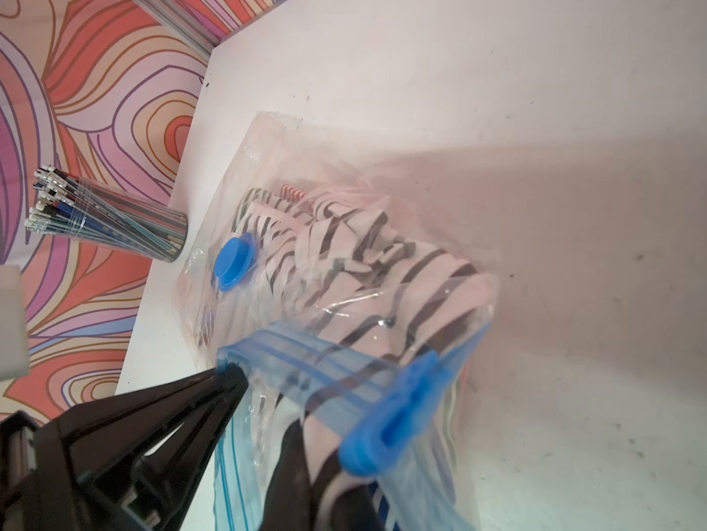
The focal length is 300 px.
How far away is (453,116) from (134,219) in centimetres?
43.4

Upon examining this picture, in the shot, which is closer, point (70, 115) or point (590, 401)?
point (590, 401)

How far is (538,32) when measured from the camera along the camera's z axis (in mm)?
219

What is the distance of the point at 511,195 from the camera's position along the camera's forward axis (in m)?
0.202

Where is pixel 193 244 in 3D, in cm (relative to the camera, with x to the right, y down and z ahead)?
(-25.3, -3.1, 43.9)

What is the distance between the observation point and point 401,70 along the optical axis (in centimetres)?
27.8

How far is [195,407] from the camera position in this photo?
153 mm

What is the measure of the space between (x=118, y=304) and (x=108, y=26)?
1.514 ft

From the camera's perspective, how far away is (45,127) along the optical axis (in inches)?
16.41

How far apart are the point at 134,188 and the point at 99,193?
0.179 meters

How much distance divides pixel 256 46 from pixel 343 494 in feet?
1.863

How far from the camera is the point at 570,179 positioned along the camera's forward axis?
0.616ft

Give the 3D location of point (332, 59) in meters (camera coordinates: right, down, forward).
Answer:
(-0.026, -0.221, 0.342)

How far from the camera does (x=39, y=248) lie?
431 millimetres

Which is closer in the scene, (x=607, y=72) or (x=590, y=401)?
(x=590, y=401)

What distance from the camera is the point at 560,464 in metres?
0.164

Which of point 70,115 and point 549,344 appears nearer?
point 549,344

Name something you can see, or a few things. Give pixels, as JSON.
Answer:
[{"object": "blue slider clip", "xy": [393, 414]}]
